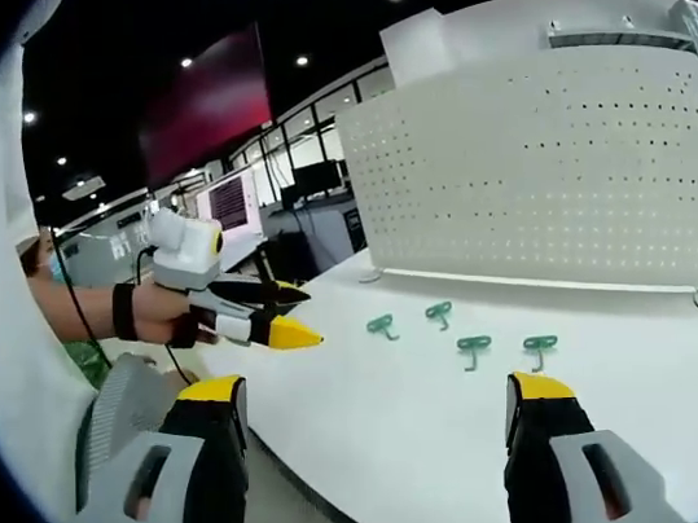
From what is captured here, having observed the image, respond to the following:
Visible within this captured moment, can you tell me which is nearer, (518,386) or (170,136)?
(518,386)

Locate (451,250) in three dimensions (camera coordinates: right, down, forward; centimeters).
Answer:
(18.9, -2.0, 48.3)

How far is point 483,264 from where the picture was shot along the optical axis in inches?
17.60

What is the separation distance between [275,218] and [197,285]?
2872 mm

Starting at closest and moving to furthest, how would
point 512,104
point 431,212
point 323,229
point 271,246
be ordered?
point 512,104, point 431,212, point 323,229, point 271,246

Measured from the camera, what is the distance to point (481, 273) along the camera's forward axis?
457 mm

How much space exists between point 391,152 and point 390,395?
0.411 m

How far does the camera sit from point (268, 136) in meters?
5.522

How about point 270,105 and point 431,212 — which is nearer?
point 431,212

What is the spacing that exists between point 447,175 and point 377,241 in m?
0.232

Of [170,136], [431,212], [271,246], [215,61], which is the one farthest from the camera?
[271,246]

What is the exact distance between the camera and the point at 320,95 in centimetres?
415.6

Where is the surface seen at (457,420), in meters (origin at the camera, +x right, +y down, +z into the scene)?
(0.104, 0.161, 0.226)

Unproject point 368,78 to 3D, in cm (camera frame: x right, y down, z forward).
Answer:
(22.9, -273.6, 343.0)

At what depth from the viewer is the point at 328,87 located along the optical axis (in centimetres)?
398.9

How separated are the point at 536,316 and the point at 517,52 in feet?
9.138

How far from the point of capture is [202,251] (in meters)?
0.234

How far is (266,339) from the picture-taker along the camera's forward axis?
221 mm

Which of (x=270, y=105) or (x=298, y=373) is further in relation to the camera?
(x=270, y=105)

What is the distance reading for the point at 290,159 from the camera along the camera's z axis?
532.7 cm

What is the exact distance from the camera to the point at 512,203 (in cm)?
36.5

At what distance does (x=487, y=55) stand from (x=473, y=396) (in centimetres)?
297.3

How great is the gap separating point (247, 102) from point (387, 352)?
2.238 ft
